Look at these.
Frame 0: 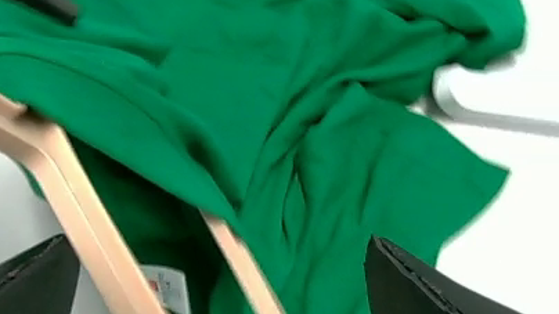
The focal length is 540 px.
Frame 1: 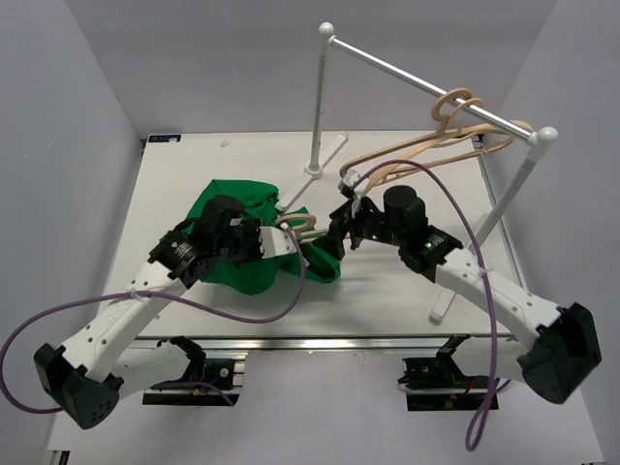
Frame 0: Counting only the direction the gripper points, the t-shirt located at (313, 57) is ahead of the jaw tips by 25.0 cm.
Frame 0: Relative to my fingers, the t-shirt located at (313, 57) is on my right.
